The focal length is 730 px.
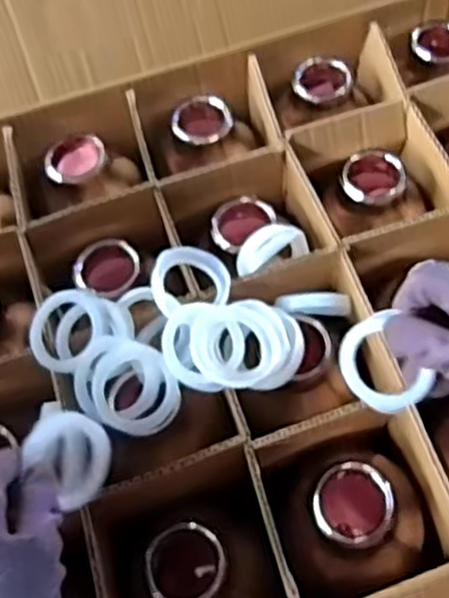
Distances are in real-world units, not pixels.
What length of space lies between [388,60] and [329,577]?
44.2cm

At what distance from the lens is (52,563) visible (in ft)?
1.31

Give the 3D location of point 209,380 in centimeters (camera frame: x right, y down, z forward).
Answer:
(-0.9, 5.3, 48.8)

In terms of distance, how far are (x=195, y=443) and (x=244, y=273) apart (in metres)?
0.13

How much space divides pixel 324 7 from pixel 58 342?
0.53 m

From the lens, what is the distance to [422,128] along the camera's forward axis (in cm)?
61.1

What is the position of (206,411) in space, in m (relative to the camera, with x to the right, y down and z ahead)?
(-0.012, 0.082, 0.548)

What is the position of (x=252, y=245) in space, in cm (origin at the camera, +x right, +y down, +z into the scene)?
(2.2, -4.2, 57.5)

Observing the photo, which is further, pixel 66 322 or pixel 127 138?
pixel 127 138

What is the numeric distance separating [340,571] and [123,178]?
0.37 metres

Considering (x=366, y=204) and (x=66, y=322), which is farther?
(x=366, y=204)

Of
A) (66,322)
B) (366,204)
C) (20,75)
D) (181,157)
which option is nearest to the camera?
(66,322)

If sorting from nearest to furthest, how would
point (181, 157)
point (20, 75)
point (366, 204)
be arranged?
point (366, 204) → point (181, 157) → point (20, 75)

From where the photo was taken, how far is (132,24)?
31.57 inches

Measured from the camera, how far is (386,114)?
2.072ft

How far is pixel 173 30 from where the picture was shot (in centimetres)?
81.2

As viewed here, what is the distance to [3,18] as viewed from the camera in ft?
2.55

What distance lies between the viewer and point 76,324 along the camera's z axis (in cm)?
53.8

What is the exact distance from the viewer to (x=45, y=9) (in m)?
0.78

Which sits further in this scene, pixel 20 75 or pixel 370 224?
pixel 20 75

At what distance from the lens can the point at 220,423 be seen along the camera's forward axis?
548 millimetres

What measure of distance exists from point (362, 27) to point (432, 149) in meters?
0.17

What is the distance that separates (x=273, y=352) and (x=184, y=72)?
12.22 inches
